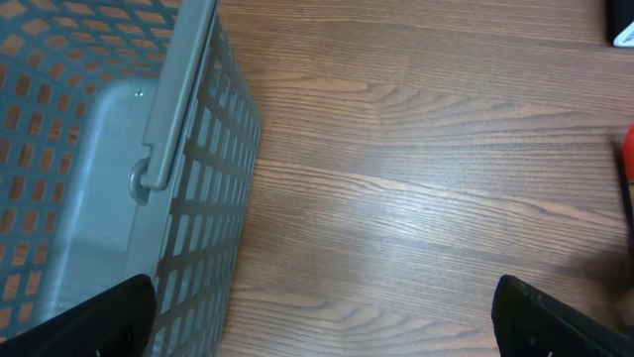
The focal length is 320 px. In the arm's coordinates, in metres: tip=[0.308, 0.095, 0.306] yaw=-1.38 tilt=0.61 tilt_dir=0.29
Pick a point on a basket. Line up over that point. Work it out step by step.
Basket: pixel (188, 198)
Going straight down, the gripper lands at: (335, 244)
Offset right in the picture ~ -0.089 m
Offset up in the picture ~ 0.037 m
Picture right, in the arm's axes = (cos(yaw), sin(yaw)) = (cos(-1.38), sin(-1.38)) = (0.190, -0.982)
Picture up, in the arm's axes = (-sin(yaw), cos(yaw)) = (0.982, 0.190)
Move = offset right * picture right + offset up * picture up = -0.089 * (0.190, -0.982) + 0.037 * (0.982, 0.190) = (0.019, 0.094) m
New position = tip + move = (0.308, 0.095) + (0.019, 0.094) = (0.327, 0.189) m
Length of the move = sqrt(0.019**2 + 0.094**2) = 0.096 m
Already lined up (within 0.02 m)? 0.096 >= 0.02, so no
